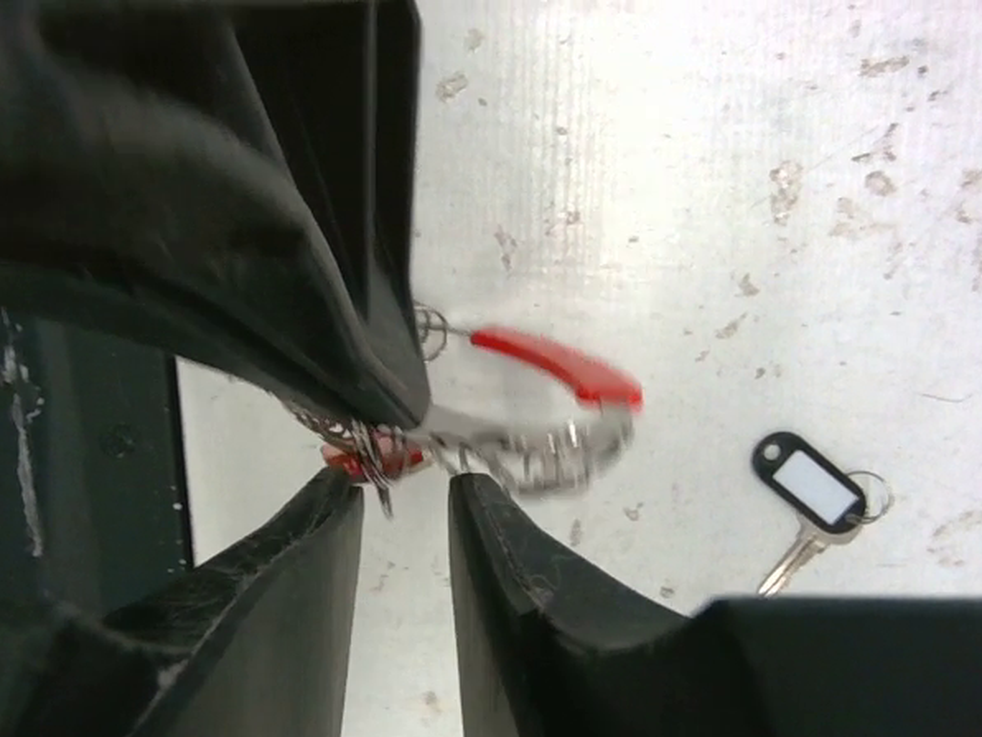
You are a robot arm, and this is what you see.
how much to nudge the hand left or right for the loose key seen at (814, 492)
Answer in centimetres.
15.5 centimetres to the right, approximately.
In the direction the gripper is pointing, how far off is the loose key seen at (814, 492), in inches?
About 2.5 inches along the axis.
